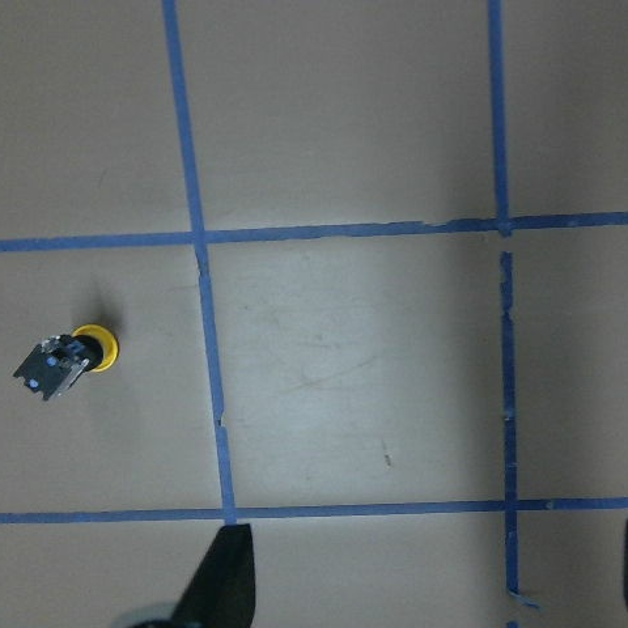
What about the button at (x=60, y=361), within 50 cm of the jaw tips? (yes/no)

Yes

